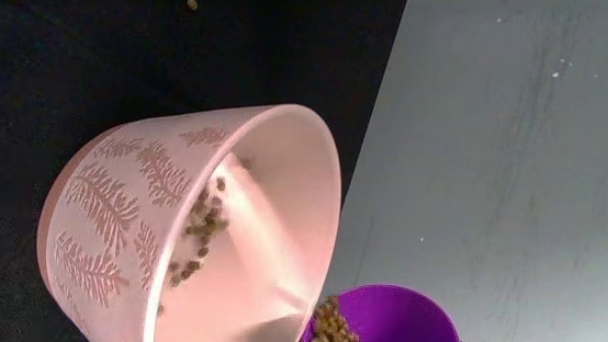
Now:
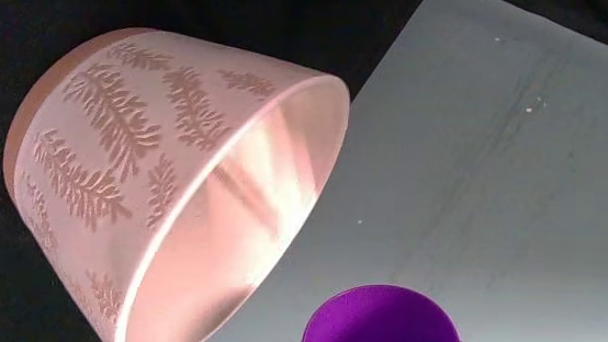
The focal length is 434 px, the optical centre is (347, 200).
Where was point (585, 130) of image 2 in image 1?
out of view
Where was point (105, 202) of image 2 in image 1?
[109, 278]
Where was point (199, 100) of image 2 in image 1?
[164, 165]
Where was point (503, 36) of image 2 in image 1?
[503, 15]
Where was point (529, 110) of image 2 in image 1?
[556, 74]
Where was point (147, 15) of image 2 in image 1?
[125, 112]
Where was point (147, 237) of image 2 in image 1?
[145, 298]
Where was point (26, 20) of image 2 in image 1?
[20, 148]
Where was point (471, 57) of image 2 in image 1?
[478, 46]
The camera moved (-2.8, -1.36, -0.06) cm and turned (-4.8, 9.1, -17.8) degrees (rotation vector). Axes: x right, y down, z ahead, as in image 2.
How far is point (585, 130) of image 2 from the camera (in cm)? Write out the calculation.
In image 1: out of view, so can't triangulate
Depth ≈ 74.0 cm
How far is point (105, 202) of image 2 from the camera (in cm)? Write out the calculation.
In image 1: (109, 278)
Lens distortion: small
Without the rotation = (109, 278) rotated by (4.8, -9.1, 17.8) degrees = (4, 152)
Shift in x = 4 - 105 = -101 px
Pixels from centre = 4 - 347 = -343 px
Depth = (focal length × move right - pixels from centre × move ahead) / shift = (434 × (-2.8) - (-343) × (-0.06)) / (-101) = (-1215.2 - 20.58) / (-101) = -1235.78 / (-101) = 12.2 cm
